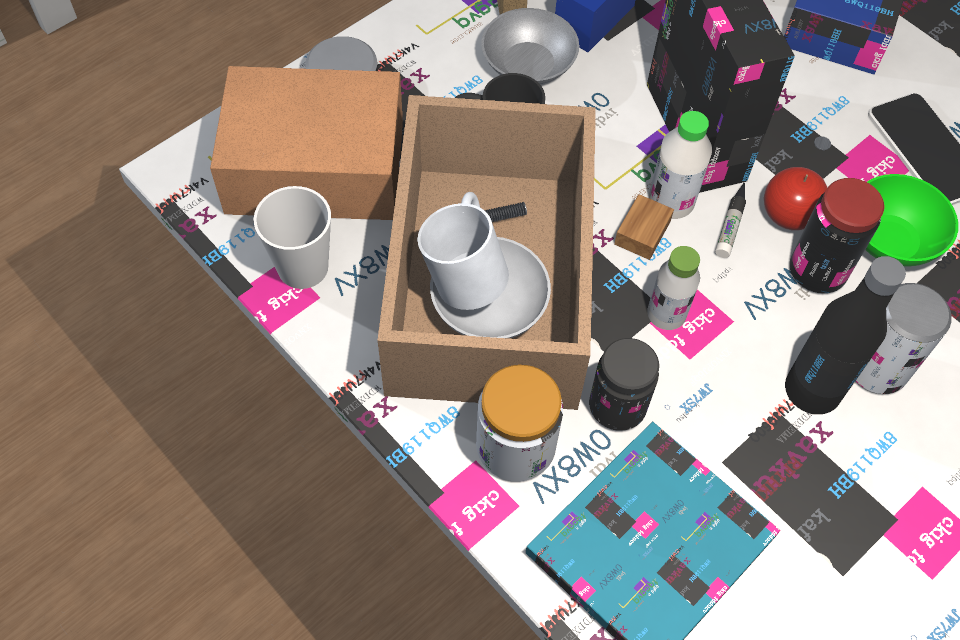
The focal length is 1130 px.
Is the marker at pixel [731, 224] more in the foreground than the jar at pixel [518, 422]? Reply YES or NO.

NO

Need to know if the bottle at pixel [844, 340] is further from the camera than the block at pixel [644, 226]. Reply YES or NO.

NO

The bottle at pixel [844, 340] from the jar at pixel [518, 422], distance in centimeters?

31.0

